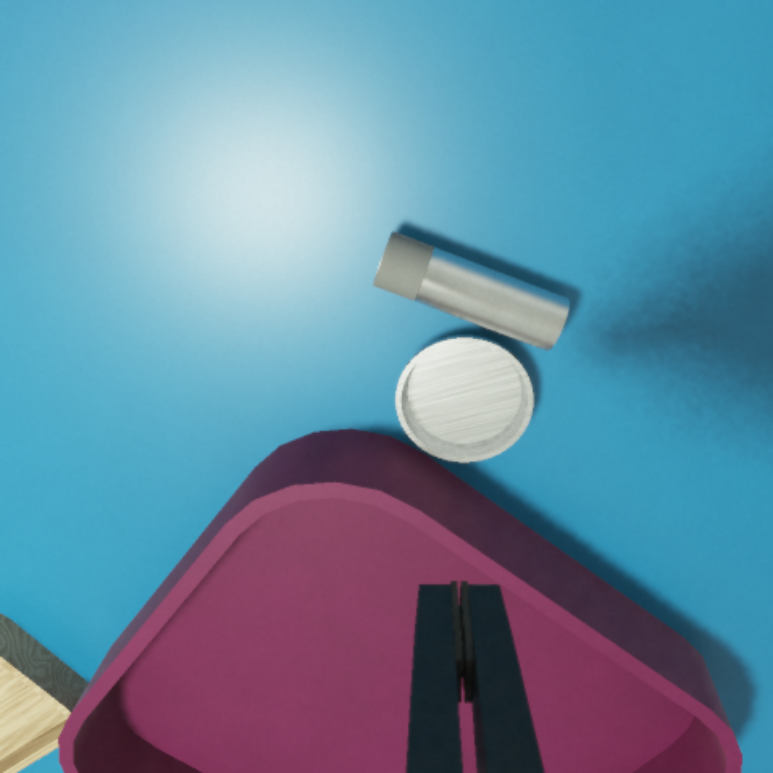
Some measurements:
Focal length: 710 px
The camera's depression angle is 65 degrees.
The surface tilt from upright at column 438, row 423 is 90 degrees.
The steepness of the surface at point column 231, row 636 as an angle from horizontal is 0 degrees.
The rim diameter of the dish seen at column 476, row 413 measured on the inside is 2.0 inches.
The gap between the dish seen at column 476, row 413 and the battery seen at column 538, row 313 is 0.2 inches.
